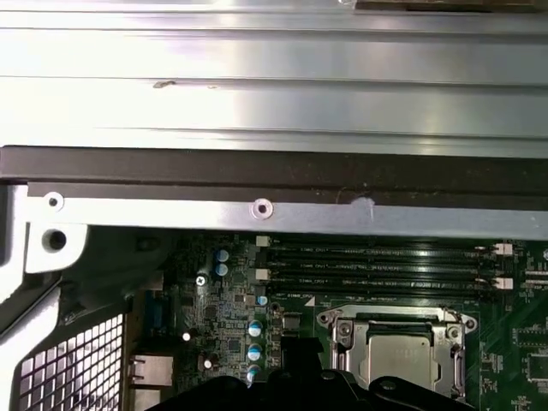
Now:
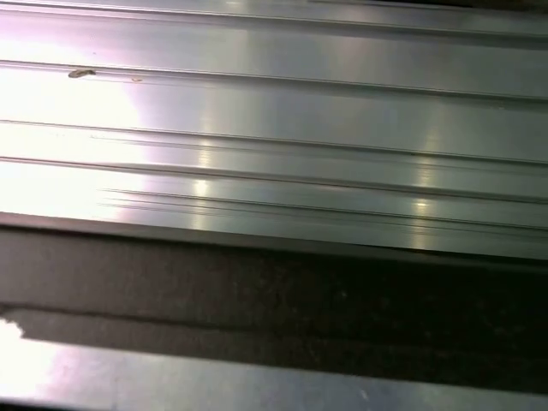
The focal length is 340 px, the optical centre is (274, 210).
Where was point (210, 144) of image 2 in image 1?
[273, 138]
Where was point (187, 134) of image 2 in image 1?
[253, 130]
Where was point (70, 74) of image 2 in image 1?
[155, 85]
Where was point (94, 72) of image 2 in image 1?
[175, 82]
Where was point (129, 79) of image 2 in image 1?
[206, 86]
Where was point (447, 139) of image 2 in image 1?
[472, 123]
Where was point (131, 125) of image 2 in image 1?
[205, 125]
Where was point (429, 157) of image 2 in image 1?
[458, 139]
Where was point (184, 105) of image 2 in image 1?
[250, 106]
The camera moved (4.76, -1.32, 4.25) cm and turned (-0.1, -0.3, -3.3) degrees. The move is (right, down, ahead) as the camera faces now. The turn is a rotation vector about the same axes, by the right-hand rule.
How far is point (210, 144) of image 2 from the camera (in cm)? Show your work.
In image 1: (273, 138)
Lens distortion: small
Without the rotation = (273, 138) rotated by (0.1, 0.3, 3.3) degrees = (279, 137)
Disparity in x = 279 - 210 = 69 px
Pixels from centre = 279 - 274 = 5 px
Depth = (focal length * move right - pixels from centre * move ahead) / disparity = (340 * 4.76 - 5 * 4.25) / 69 = (1618.4 - 21.25) / 69 = 1597.15 / 69 = 23.1 cm
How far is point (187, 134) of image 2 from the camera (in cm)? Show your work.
In image 1: (253, 130)
Lens distortion: small
Without the rotation = (253, 130) rotated by (0.1, 0.3, 3.3) degrees = (259, 128)
Disparity in x = 259 - 187 = 72 px
Pixels from centre = 259 - 274 = -15 px
Depth = (focal length * move right - pixels from centre * move ahead) / disparity = (340 * 4.76 - (-15) * 4.25) / 72 = (1618.4 - (-63.75)) / 72 = 1682.15 / 72 = 23.4 cm
